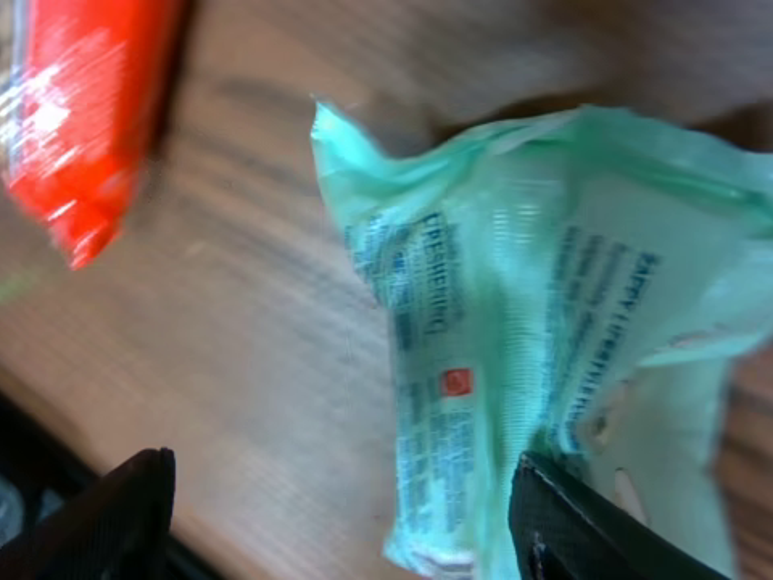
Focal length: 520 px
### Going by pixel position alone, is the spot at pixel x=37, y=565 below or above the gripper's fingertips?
below

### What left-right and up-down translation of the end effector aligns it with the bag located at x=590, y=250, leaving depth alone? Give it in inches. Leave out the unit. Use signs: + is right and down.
+1.4, -1.8

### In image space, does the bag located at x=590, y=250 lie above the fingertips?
yes

